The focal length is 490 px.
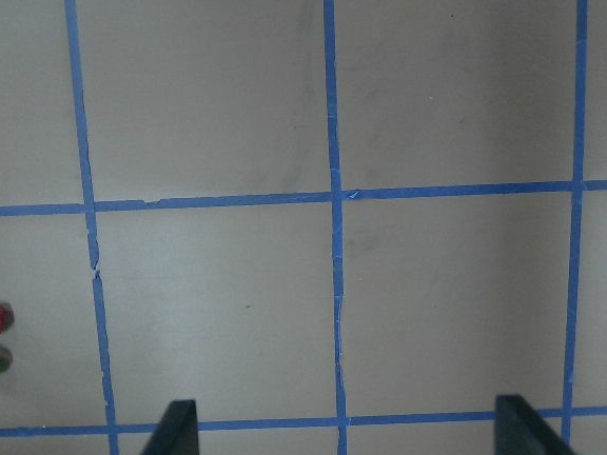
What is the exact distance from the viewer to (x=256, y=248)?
48.7cm

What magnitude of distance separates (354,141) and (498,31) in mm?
168

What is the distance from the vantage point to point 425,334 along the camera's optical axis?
0.500 meters

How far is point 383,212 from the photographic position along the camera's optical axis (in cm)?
48.2

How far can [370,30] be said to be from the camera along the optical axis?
457 millimetres

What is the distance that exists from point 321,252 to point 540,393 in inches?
10.82

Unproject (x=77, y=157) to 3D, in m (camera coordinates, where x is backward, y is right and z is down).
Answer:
(-0.474, -0.218, -0.068)

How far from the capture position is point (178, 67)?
46.2cm

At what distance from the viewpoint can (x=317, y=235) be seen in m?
0.485

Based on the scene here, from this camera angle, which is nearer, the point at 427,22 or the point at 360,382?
the point at 427,22

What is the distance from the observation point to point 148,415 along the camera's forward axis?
20.16 inches

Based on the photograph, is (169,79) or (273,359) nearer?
(169,79)

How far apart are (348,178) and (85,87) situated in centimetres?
26.4

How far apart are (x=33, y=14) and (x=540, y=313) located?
0.570 m

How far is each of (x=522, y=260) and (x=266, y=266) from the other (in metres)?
0.256

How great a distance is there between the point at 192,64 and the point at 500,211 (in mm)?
328

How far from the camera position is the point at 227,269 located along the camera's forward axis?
490 mm

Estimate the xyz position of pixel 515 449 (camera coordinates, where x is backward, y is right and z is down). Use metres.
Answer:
(-0.130, 0.057, 0.060)

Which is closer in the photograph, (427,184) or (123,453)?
(427,184)

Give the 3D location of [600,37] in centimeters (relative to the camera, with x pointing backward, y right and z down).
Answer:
(-45.6, 27.8, -17.8)

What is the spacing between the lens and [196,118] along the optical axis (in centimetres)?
46.9
